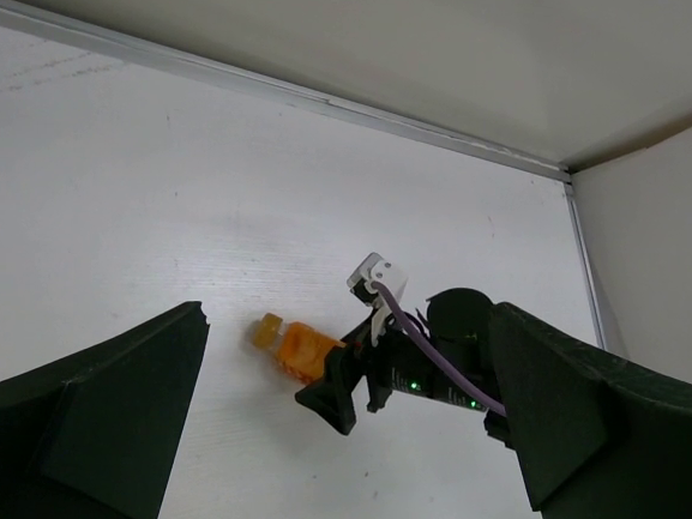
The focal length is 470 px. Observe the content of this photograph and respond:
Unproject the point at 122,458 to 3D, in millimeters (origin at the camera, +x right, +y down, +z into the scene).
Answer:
(-47, 42, 101)

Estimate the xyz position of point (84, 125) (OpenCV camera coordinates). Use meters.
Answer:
(-0.274, -0.141, 0.498)

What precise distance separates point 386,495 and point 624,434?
56.5cm

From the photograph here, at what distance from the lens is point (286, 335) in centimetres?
53.0

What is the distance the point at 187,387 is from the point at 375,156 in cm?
61.3

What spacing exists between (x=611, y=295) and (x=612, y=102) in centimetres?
40.8

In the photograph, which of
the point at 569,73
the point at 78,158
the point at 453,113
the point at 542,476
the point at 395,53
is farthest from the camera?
the point at 453,113

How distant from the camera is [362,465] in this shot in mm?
564

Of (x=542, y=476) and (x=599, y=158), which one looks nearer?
(x=542, y=476)

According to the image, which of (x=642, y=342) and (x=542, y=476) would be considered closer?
(x=542, y=476)

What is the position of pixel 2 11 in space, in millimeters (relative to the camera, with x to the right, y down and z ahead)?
(-349, -253, 489)

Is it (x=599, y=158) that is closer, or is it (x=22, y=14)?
(x=22, y=14)

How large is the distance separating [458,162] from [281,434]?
1.766 ft

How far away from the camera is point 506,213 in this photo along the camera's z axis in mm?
850

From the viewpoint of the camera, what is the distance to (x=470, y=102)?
76.7cm

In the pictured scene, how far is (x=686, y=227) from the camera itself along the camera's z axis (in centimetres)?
87.3

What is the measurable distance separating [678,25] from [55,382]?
2.684ft

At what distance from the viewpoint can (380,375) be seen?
17.95 inches

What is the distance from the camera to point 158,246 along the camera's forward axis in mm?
506

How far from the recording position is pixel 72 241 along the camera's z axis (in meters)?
0.464

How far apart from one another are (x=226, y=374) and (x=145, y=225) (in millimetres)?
180

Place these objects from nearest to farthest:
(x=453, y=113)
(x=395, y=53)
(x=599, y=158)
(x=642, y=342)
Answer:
(x=395, y=53), (x=453, y=113), (x=642, y=342), (x=599, y=158)

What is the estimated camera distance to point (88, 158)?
49.1cm
